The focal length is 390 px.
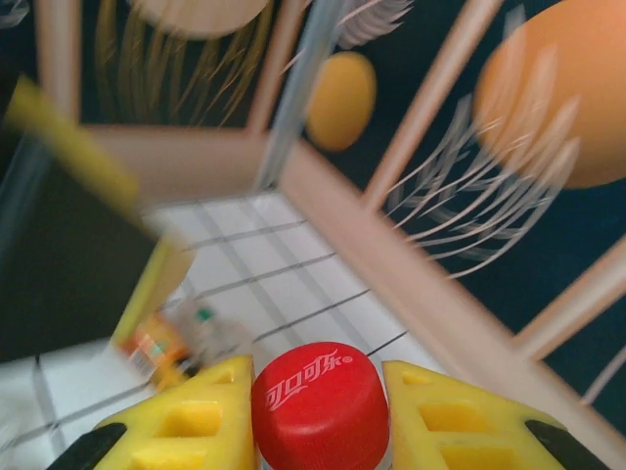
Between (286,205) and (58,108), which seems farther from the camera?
(286,205)

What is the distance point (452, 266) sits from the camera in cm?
63.3

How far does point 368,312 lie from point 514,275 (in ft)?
0.781

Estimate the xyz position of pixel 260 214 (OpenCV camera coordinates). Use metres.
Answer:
(-0.104, -0.048, 0.774)

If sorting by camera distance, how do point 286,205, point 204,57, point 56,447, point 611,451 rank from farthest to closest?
point 286,205, point 204,57, point 611,451, point 56,447

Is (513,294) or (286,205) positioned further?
(286,205)

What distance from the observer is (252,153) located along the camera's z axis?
840mm

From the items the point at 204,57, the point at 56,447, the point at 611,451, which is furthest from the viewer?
the point at 204,57

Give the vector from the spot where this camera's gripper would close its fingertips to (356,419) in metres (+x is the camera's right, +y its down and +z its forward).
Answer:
(0.006, 0.000, -0.020)

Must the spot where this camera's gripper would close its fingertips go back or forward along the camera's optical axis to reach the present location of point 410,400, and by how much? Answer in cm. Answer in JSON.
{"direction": "back", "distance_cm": 2.4}

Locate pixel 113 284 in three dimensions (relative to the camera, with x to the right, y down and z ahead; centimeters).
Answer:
(-5.1, 1.2, 9.8)

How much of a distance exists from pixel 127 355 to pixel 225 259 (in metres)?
0.245

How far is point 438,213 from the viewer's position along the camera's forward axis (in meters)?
0.634

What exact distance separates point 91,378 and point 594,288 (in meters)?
0.620

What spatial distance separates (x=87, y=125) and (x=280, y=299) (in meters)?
0.401

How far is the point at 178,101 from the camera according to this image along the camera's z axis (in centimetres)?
65.7

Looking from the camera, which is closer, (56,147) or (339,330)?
(56,147)

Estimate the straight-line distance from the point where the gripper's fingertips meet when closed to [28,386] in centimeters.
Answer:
44.1

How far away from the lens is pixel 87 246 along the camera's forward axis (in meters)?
0.089

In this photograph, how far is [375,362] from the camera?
1.945 feet

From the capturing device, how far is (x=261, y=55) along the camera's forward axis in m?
0.694

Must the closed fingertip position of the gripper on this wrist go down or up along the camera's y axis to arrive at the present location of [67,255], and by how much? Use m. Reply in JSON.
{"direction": "up", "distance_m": 0.031}

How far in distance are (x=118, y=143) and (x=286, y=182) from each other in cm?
36.8

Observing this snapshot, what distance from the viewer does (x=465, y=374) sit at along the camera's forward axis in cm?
64.1

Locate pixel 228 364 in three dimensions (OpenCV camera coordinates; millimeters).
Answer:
(-19, 28, 85)

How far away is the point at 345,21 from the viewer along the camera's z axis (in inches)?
27.55
